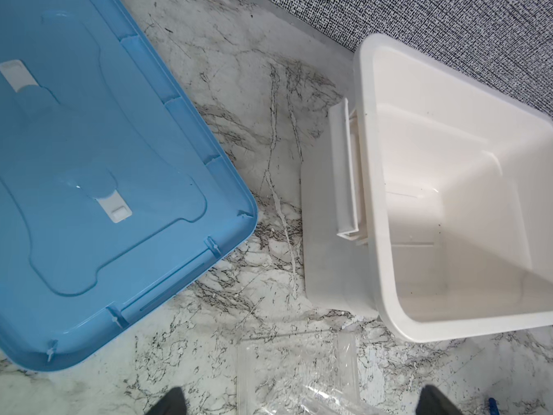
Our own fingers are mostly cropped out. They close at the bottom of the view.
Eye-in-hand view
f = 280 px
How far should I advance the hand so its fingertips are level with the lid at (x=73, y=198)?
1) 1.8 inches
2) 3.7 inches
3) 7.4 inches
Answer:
3
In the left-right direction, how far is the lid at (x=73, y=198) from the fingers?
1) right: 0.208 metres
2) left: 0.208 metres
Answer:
2
